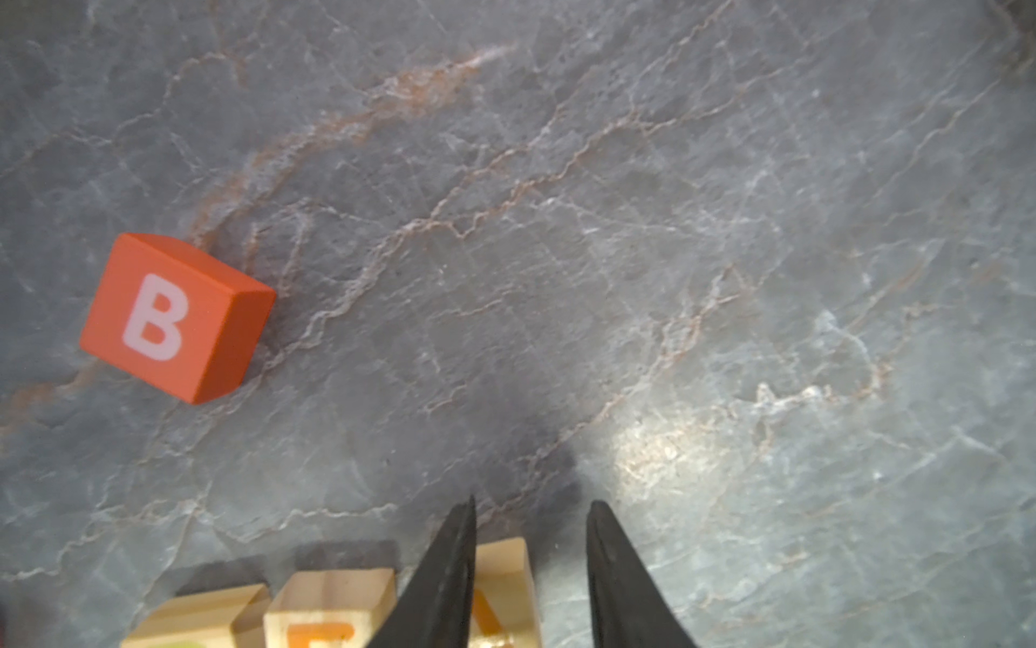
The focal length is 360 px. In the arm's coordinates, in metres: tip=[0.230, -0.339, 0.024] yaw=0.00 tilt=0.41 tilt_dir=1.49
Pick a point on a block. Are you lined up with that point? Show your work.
Block: pixel (178, 311)
Spot straight below the gripper: (519, 505)
Error right in the picture ≈ -0.080 m
Error up in the picture ≈ 0.053 m
Picture right, in the arm's axes = (cos(yaw), sin(yaw)) = (cos(0.00), sin(0.00)) = (1.000, 0.000)
Picture up, in the arm's axes = (-sin(yaw), cos(yaw)) = (0.000, 1.000)
Move = error right · picture right + error up · picture up = -0.080 · (1.000, 0.000) + 0.053 · (0.000, 1.000) = (-0.080, 0.053) m
Target = tip + move = (0.230, -0.339) + (-0.080, 0.053) = (0.150, -0.286) m
Length of the move = √((-0.080)² + 0.053²) = 0.096 m
Lined up (within 0.02 m)? 0.096 ≥ 0.02, so no
